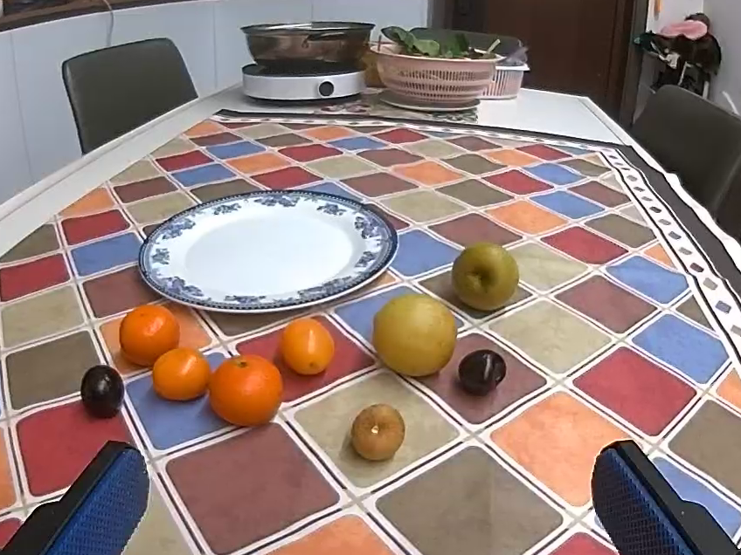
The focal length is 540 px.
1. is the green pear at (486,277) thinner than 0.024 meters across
no
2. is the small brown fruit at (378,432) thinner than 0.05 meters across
yes
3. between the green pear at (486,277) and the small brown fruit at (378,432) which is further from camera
green pear
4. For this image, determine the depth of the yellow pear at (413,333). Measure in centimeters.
30
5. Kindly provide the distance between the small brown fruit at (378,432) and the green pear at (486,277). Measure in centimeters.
16
